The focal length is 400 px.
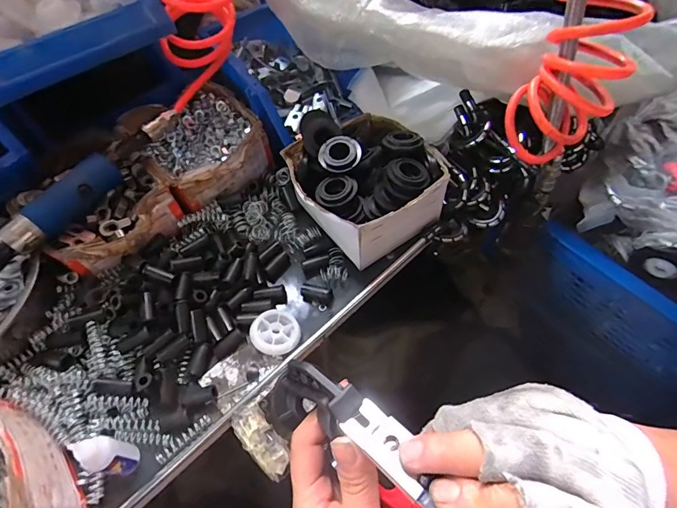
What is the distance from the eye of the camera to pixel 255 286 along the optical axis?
436mm

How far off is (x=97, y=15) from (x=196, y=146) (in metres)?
0.165

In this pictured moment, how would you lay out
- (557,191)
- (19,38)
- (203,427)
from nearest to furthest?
(203,427) → (19,38) → (557,191)

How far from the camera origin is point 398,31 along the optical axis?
40.2cm

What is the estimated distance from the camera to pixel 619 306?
0.571 m

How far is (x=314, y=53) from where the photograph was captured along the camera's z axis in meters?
0.492

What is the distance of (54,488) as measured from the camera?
318 mm

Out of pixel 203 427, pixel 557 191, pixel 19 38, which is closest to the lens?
pixel 203 427

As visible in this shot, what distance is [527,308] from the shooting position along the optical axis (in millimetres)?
703

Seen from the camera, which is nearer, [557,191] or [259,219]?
[259,219]

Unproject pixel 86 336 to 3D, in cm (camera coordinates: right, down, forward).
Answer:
(-25.4, 8.3, 40.2)

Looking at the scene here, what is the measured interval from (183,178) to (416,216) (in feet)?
0.879

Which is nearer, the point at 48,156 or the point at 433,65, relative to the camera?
the point at 433,65

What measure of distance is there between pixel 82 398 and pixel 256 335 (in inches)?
6.81

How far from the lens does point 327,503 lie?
0.769 ft

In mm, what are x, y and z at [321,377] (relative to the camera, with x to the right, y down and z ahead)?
(-10, 71, 229)

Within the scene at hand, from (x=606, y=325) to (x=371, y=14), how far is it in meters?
0.561

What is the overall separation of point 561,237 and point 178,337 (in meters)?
0.508

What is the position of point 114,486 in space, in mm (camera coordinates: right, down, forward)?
(-199, 207, 354)

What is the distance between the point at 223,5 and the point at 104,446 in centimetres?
47.7

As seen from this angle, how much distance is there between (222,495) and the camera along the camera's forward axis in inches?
16.25

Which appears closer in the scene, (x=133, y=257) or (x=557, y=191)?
(x=133, y=257)

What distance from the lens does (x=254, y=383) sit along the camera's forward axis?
38.9 centimetres
